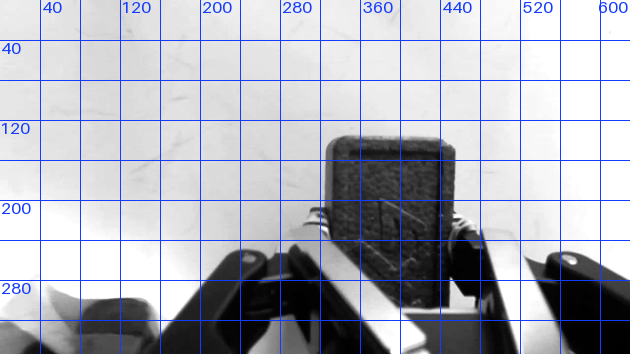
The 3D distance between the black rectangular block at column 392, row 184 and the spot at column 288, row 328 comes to 12.7 cm.
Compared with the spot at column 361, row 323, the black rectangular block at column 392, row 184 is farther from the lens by 6.3 cm.
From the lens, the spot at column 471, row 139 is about 21.4 cm away.
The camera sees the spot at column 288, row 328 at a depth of 22.0 cm.
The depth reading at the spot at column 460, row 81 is 20.8 cm.
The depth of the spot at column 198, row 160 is 20.5 cm.
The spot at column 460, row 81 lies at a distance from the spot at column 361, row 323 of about 17.2 cm.
